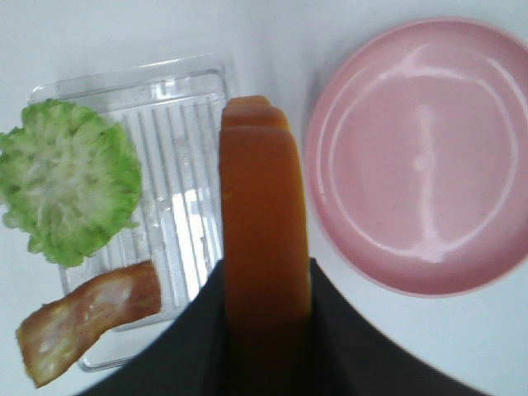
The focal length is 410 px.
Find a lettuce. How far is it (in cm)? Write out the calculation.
Pixel: (70, 171)
Edges: (70, 103), (70, 266)
Size in pixels = 266 − 103 = 163 px
Real size ≈ 11.0 cm
Depth = focal length × real size / size in pixels = 410 × 11.0 / 163 = 27.7 cm
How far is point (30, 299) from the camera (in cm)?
32.4
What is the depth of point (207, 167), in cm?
32.8
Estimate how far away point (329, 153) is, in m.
0.325
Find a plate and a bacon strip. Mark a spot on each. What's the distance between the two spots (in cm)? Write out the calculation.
Plate: at (417, 148), depth ≈ 33.3 cm
Bacon strip: at (58, 333), depth ≈ 25.9 cm
Gap in the image plane ≈ 28.3 cm
Depth gap = 33.3 − 25.9 = 7.4 cm
Straight-line distance = √(gap in the image plane² + depth gap²) = √(28.3² + 7.4²) = 29.3 cm
